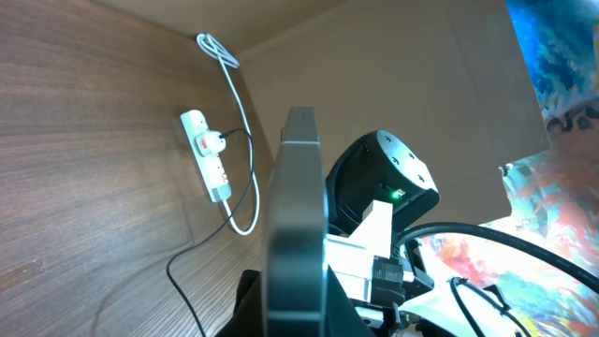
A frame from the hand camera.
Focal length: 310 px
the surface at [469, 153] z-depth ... 865 millimeters.
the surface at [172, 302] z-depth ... 473 millimeters.
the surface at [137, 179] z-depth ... 484 millimeters.
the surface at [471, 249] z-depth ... 2269 millimeters.
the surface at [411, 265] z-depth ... 261 millimeters.
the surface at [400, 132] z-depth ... 905 millimeters.
